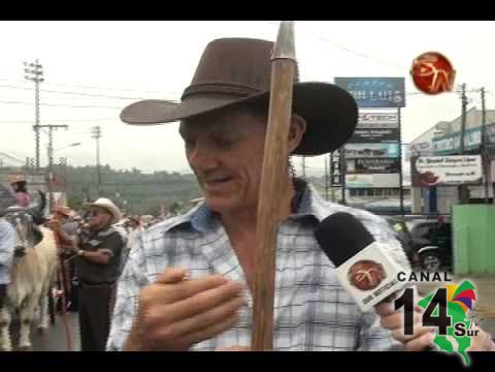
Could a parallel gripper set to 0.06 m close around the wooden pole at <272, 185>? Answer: yes
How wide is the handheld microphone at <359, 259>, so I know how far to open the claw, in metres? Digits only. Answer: 0.08
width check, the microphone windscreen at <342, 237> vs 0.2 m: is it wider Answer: no
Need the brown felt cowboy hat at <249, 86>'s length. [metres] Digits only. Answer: 0.37
